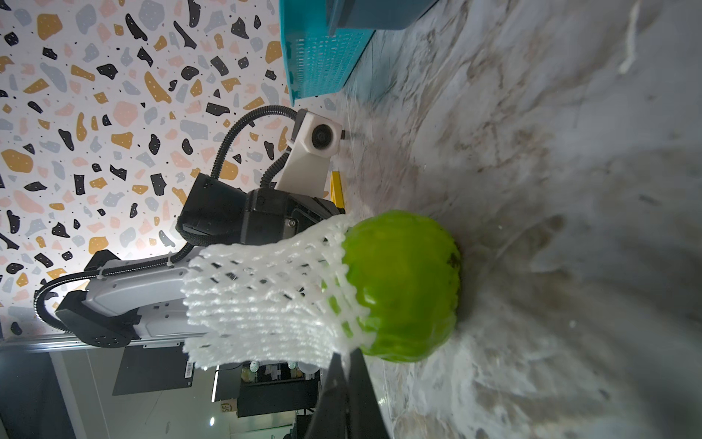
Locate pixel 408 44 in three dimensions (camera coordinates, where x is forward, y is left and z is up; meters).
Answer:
(0.202, -0.046, 0.131)

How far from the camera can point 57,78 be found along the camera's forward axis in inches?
23.19

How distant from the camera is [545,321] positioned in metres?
0.09

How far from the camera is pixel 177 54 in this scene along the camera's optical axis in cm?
61.4

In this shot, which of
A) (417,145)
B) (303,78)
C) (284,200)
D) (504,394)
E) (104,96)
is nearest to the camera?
(504,394)

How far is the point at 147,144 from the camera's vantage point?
658 mm

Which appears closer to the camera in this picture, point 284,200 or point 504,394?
point 504,394

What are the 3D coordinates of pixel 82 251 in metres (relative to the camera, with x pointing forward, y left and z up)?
(0.699, 0.765, -0.085)

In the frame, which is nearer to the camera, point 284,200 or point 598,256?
point 598,256

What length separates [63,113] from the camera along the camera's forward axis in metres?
0.61

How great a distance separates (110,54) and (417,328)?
880mm

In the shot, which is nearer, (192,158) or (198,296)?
(198,296)

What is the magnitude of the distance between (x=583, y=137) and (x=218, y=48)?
77.8cm

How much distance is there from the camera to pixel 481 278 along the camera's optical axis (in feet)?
0.39

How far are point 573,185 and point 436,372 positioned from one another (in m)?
0.12

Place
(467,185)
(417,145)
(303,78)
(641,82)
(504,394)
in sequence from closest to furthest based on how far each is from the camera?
(641,82)
(504,394)
(467,185)
(417,145)
(303,78)

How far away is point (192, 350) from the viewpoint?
11.2 centimetres

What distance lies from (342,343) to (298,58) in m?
0.32

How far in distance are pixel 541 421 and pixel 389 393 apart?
17.2 cm

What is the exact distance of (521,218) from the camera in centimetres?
9.8

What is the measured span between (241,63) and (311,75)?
37.4 centimetres

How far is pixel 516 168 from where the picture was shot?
10.0 centimetres

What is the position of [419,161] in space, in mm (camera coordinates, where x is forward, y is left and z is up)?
(181, -49, 39)
